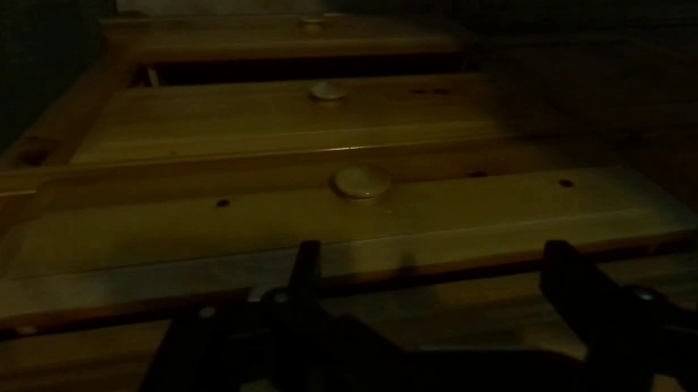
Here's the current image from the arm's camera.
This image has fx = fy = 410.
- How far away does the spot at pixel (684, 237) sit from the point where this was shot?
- 11.5 inches
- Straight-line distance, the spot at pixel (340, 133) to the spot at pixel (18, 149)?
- 13.2 inches
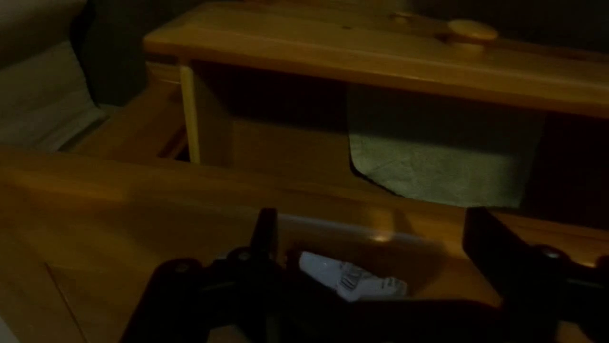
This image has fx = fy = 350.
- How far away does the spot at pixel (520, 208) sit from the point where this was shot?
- 17.9 inches
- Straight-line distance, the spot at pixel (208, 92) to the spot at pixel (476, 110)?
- 11.6 inches
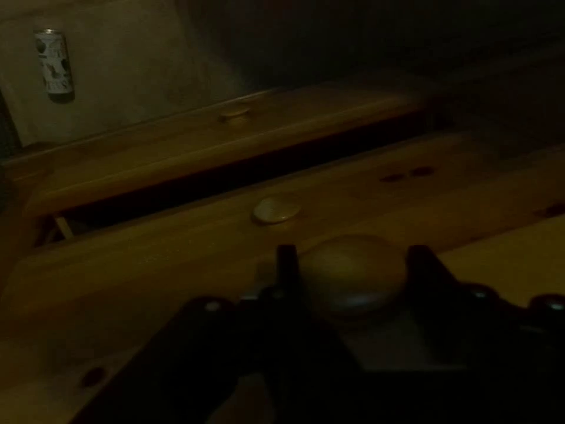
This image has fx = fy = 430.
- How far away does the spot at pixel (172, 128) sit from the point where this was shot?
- 24.0 inches
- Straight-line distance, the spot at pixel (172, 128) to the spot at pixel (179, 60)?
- 6.0 inches
